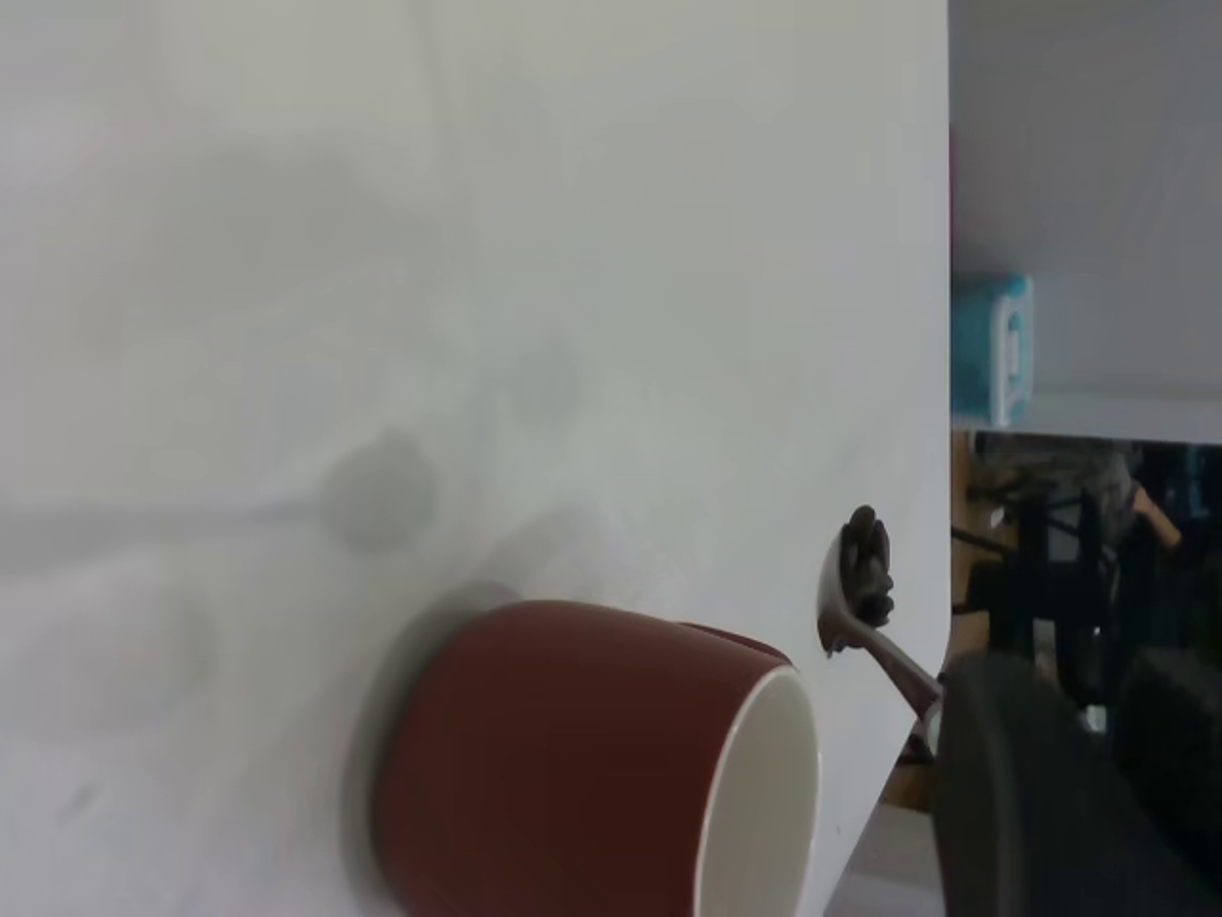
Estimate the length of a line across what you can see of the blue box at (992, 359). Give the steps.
Physical size ~ 19.3 cm
Endpoints: (992, 274), (992, 428)
Size in the image = 428 - 274 = 154 px
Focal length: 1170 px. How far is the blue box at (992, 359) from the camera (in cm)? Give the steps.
Depth = focal length * physical size / size in the image = 1170 * 19.3 / 154 = 146.6 cm
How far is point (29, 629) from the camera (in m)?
0.204
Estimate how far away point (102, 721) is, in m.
0.218
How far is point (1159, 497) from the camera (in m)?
3.769
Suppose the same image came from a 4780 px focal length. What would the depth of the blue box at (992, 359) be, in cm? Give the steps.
Depth = focal length * physical size / size in the image = 4780 * 19.3 / 154 = 599.1 cm
